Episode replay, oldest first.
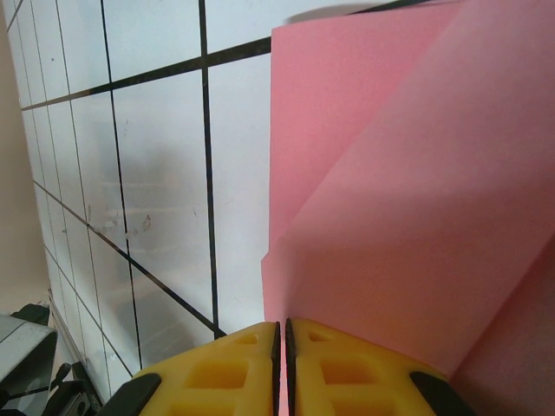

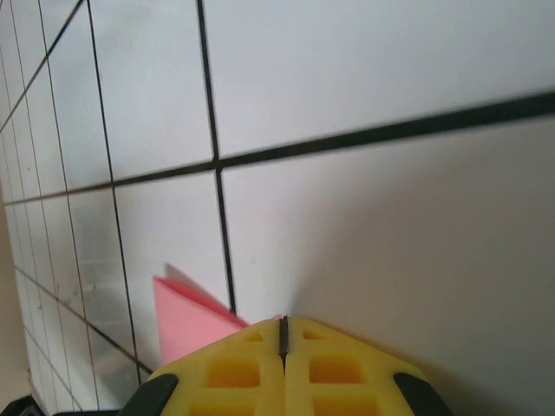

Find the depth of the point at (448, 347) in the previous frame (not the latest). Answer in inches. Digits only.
2.5
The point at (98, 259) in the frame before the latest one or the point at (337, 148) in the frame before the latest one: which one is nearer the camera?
point at (337, 148) in the frame before the latest one
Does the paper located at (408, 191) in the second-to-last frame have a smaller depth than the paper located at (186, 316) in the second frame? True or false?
true
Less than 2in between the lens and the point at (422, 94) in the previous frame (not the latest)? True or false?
false
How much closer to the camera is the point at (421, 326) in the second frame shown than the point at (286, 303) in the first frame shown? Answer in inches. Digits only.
1.0
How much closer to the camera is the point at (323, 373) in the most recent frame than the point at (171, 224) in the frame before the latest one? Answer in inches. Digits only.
3.2
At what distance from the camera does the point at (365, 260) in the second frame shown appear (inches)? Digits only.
3.0
